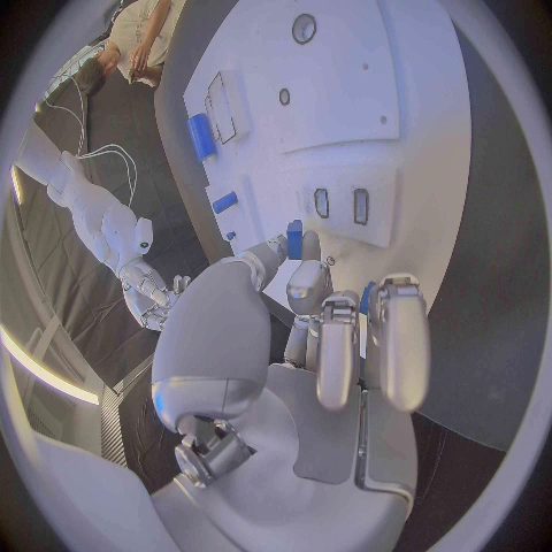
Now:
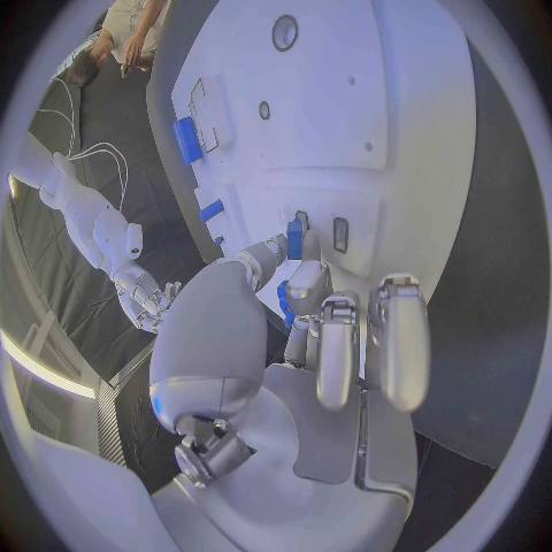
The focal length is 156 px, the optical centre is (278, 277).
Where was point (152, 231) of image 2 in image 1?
[159, 238]
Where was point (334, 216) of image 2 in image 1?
[354, 188]
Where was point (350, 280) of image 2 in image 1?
[369, 252]
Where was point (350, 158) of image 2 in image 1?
[367, 131]
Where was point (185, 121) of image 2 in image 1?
[199, 117]
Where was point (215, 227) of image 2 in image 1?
[228, 220]
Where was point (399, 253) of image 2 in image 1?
[417, 219]
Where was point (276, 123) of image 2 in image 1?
[295, 107]
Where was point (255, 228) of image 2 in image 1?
[270, 217]
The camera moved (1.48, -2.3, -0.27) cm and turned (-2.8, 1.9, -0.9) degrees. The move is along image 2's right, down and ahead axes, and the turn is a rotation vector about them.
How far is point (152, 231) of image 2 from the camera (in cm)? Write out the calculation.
Same point in image 1: (159, 238)
Lens distortion: too large to triangulate
Estimated depth ≈ 84.8 cm
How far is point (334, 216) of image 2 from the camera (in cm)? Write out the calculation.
Same point in image 1: (354, 188)
Lens distortion: too large to triangulate
Estimated depth ≈ 10.9 cm
